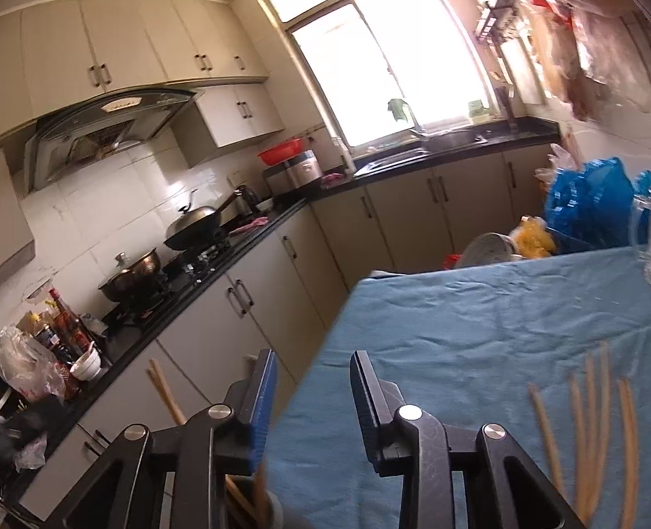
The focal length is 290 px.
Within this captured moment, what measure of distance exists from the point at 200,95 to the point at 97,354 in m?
1.257

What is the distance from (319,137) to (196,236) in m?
1.234

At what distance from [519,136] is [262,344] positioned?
1.557 meters

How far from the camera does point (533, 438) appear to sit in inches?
7.50

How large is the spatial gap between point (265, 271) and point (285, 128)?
4.291ft

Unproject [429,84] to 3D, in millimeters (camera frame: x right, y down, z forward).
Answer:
(703, -1207, 1536)

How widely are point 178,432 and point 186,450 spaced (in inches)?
0.59

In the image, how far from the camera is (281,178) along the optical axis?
159.9 cm

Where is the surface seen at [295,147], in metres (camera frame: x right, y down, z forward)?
(-0.204, -0.822, 1.869)

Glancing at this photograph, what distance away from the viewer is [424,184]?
132.9cm

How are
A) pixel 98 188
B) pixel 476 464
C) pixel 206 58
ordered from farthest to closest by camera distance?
pixel 206 58 → pixel 98 188 → pixel 476 464

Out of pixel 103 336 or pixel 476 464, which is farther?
pixel 103 336

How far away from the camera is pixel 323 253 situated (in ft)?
5.607

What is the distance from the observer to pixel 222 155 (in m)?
1.806

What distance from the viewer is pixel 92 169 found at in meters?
1.029

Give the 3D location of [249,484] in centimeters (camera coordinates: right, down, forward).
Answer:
(-6.2, 18.1, 17.9)

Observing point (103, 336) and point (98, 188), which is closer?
point (103, 336)

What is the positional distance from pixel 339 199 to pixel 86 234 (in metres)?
1.344

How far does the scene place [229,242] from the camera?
1320mm

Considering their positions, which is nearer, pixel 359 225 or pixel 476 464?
pixel 476 464

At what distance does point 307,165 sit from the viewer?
159.2 cm

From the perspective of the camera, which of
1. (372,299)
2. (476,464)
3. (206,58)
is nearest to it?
(476,464)

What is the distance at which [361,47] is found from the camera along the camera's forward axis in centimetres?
156.5
